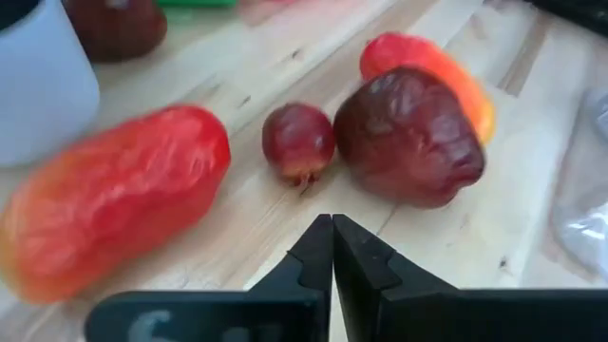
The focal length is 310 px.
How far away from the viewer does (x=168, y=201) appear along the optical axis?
14.3 centimetres

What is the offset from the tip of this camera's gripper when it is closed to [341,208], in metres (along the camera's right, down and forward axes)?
(0.013, 0.004, 0.094)

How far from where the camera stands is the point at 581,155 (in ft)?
0.869

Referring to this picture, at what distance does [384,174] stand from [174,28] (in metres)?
0.235

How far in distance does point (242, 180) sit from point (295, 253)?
0.136 meters

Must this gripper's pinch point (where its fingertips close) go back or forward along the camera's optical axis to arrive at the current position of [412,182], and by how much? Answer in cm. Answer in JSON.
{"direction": "forward", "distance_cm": 6.0}

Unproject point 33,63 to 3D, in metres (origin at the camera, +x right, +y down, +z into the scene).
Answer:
(-0.128, -0.052, 0.143)

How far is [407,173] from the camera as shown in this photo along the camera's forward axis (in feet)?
0.553

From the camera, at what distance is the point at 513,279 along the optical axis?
0.635ft

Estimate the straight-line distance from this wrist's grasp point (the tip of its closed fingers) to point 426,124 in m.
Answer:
0.089

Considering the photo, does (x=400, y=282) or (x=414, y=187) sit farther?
(x=414, y=187)

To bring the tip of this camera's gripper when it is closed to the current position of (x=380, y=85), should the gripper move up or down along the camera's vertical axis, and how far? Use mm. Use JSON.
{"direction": "up", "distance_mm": 69}

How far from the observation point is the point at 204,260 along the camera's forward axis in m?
0.173

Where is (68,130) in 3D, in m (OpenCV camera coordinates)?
(-0.140, -0.026, 0.180)

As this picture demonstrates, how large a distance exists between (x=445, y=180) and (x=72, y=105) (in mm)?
214

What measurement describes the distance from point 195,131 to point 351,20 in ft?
0.810

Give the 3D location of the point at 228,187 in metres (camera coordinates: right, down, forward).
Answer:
(-0.050, 0.009, 0.199)

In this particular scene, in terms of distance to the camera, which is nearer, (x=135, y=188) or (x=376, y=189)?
(x=135, y=188)

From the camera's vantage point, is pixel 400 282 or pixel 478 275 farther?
pixel 478 275

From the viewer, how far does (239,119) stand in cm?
23.2

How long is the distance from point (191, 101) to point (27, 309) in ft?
0.512

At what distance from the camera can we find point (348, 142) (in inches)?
7.27

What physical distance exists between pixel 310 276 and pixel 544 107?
0.337m

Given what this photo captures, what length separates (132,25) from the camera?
0.698 feet

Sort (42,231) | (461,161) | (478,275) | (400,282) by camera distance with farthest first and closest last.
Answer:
(478,275)
(461,161)
(42,231)
(400,282)

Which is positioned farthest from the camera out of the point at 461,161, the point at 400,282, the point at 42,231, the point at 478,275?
the point at 478,275

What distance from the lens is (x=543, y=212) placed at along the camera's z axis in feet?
0.739
